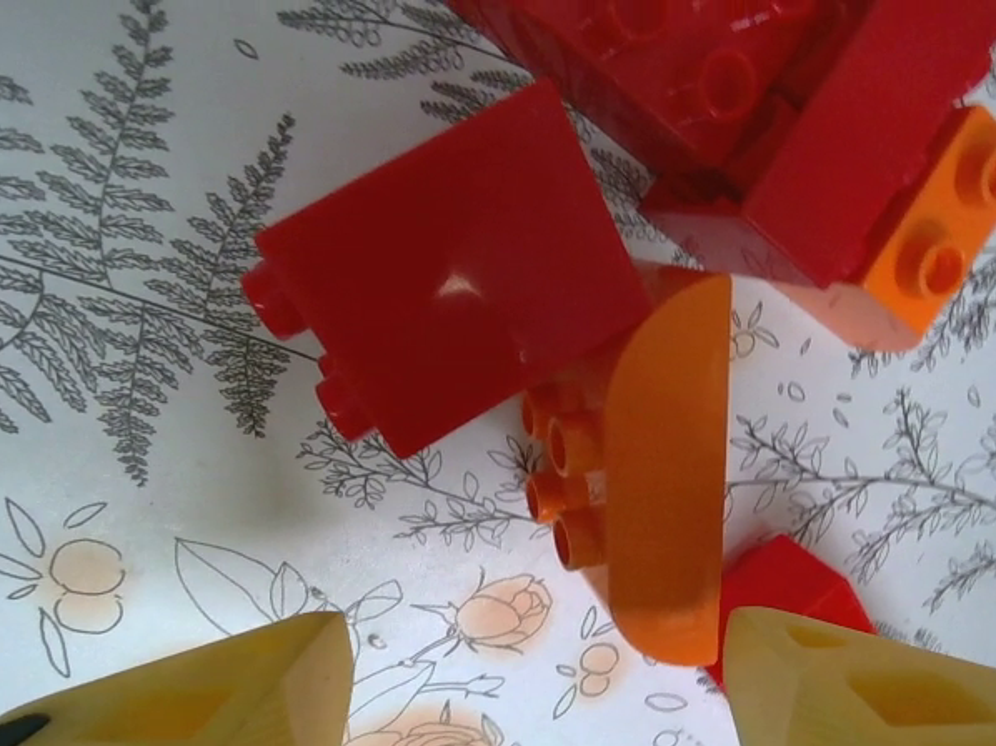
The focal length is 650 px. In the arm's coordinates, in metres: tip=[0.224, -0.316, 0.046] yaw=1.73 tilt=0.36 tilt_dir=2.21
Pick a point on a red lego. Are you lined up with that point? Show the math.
Red lego: pixel (448, 292)
Spot straight below the gripper: (484, 537)
Error right in the picture ~ -0.011 m
Error up in the picture ~ 0.050 m
Picture right, in the arm's axes = (cos(yaw), sin(yaw)) = (cos(1.73), sin(1.73)) = (-0.159, 0.987)
Picture up, in the arm's axes = (-sin(yaw), cos(yaw)) = (-0.987, -0.159)
Move = error right * picture right + error up * picture up = -0.011 * (-0.159, 0.987) + 0.050 * (-0.987, -0.159) = (-0.048, -0.019) m
Target = tip + move = (0.224, -0.316) + (-0.048, -0.019) = (0.176, -0.335) m
Distance to move = sqrt((-0.048)**2 + (-0.019)**2) = 0.052 m
Lined up (within 0.02 m)? 0.052 >= 0.02, so no
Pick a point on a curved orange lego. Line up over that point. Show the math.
Curved orange lego: pixel (665, 475)
Spot straight below the gripper: (484, 537)
Error right in the picture ~ 0.019 m
Error up in the picture ~ 0.022 m
Picture right, in the arm's axes = (cos(yaw), sin(yaw)) = (cos(1.73), sin(1.73)) = (-0.159, 0.987)
Picture up, in the arm's axes = (-sin(yaw), cos(yaw)) = (-0.987, -0.159)
Move = error right * picture right + error up * picture up = 0.019 * (-0.159, 0.987) + 0.022 * (-0.987, -0.159) = (-0.025, 0.015) m
Target = tip + move = (0.224, -0.316) + (-0.025, 0.015) = (0.199, -0.301) m
Distance to move = sqrt((-0.025)**2 + 0.015**2) = 0.029 m
Lined up already (within 0.02 m)? 0.029 >= 0.02, so no
